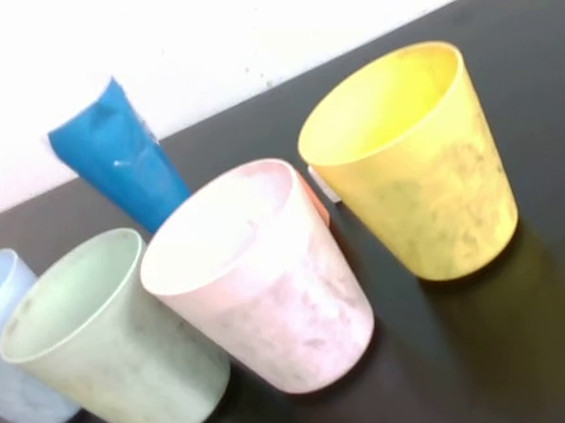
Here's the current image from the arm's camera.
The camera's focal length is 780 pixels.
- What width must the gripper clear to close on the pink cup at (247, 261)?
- 2.5 in
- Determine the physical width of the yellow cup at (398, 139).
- 2.5 in
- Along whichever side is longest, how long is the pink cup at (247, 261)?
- 4.0 in
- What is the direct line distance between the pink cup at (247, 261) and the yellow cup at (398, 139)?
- 2.7 in
